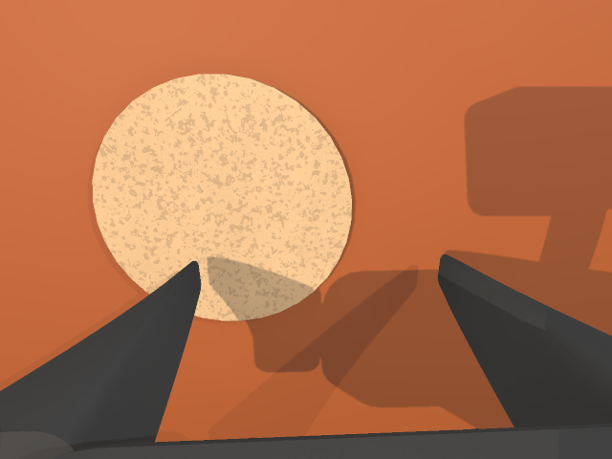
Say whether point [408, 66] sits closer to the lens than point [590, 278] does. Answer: Yes
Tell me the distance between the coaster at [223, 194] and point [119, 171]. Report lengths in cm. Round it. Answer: Approx. 4 cm
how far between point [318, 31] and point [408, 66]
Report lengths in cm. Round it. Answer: Approx. 3 cm
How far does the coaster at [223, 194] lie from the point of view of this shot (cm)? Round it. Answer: Approx. 15 cm
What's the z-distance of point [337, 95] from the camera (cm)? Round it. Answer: Approx. 14 cm
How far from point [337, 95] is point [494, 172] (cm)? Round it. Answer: Approx. 7 cm
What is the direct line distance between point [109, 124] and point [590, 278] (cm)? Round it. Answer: Approx. 20 cm
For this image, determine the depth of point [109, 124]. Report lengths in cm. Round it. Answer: Approx. 14 cm
